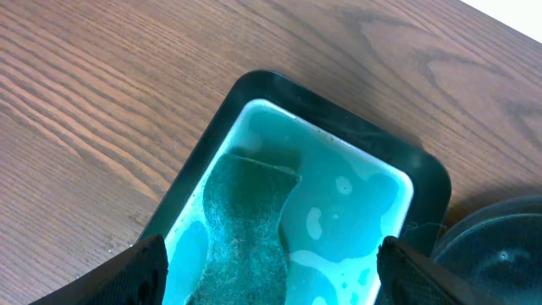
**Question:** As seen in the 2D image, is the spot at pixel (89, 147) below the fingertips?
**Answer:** no

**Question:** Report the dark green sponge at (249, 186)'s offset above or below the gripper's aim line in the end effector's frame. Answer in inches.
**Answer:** 1.5 in down

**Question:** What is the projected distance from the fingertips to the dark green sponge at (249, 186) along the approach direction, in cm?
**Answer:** 10.0 cm

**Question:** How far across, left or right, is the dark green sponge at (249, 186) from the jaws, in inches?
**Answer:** 0.7 in left

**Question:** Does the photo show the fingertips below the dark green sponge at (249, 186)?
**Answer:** yes

